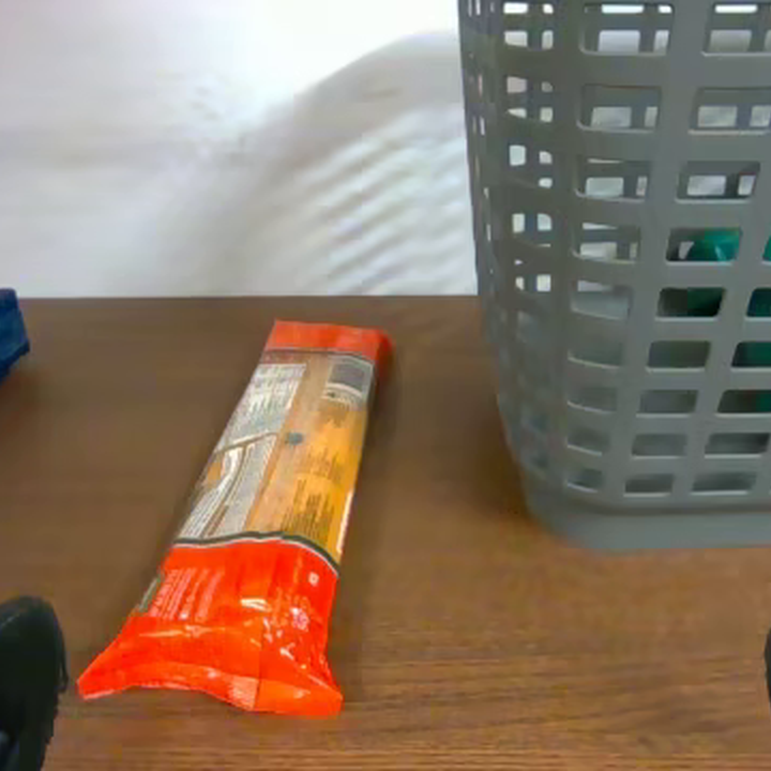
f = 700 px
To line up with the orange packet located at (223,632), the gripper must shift left.
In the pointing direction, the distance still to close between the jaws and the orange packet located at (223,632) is 12 cm.
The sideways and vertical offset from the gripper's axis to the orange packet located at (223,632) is 8 cm left and 13 cm down.
